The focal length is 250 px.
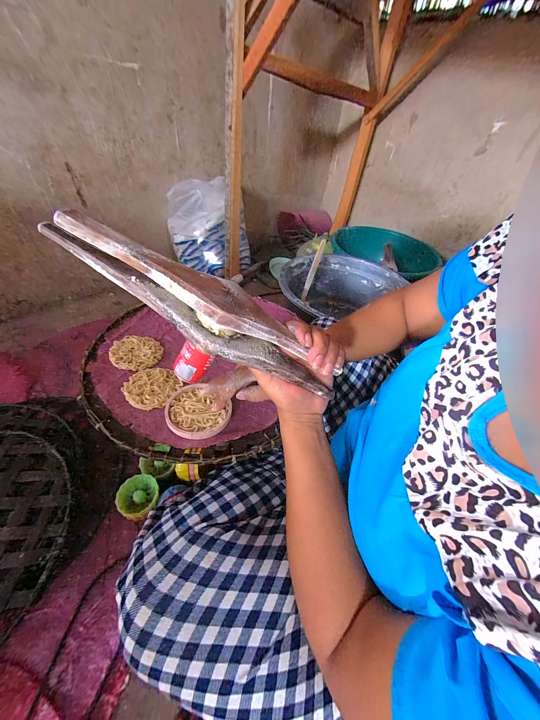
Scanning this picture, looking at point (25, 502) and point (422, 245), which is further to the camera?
point (422, 245)

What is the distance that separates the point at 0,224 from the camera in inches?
23.82

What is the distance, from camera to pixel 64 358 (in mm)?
648

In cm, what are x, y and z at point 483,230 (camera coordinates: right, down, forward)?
(80.5, -48.8, 95.7)

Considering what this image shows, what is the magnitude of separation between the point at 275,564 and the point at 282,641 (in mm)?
55

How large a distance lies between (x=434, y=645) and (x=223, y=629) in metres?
0.177

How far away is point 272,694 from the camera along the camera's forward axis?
0.218 m

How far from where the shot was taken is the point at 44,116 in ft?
1.820

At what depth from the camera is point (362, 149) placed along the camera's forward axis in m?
1.027

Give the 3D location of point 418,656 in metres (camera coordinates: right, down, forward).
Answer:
(0.084, 0.168, 0.143)

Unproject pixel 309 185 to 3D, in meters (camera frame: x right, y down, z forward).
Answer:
(0.194, -0.846, 1.229)

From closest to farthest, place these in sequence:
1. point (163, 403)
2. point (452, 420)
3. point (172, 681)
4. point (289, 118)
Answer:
point (452, 420), point (172, 681), point (163, 403), point (289, 118)

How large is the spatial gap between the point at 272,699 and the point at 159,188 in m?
1.069

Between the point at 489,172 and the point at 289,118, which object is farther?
the point at 289,118

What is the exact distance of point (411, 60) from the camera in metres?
0.832

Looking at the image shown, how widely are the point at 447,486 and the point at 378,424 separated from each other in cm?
9.6

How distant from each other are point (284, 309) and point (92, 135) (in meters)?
0.652

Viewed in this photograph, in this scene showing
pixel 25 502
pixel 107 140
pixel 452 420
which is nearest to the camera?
pixel 452 420

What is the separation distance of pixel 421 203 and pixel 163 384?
1220 mm

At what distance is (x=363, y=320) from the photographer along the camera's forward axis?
0.377 m

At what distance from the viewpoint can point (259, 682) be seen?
218 millimetres

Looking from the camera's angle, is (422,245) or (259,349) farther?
(422,245)

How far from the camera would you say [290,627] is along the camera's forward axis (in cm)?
23.5
